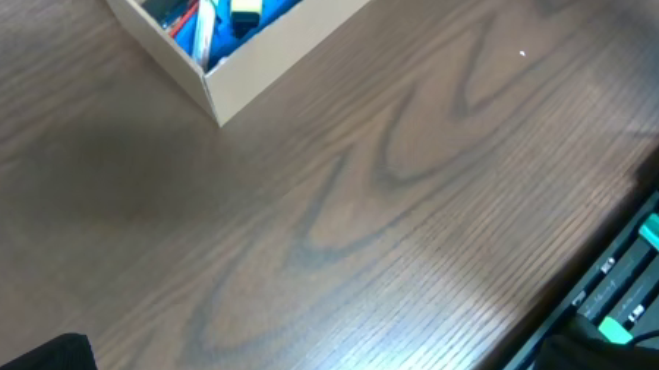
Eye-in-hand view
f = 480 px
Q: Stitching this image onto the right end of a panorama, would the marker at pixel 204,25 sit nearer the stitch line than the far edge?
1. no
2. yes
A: 2
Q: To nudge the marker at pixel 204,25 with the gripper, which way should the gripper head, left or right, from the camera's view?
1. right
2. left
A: 2
